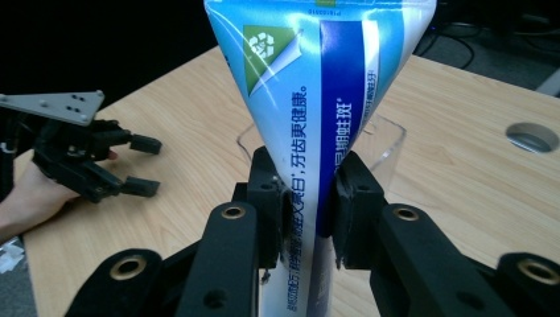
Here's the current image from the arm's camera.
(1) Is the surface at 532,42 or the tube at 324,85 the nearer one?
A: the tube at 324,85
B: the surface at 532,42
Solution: A
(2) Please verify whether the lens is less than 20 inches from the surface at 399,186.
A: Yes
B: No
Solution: A
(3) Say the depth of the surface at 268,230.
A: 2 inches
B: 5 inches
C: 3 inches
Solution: C
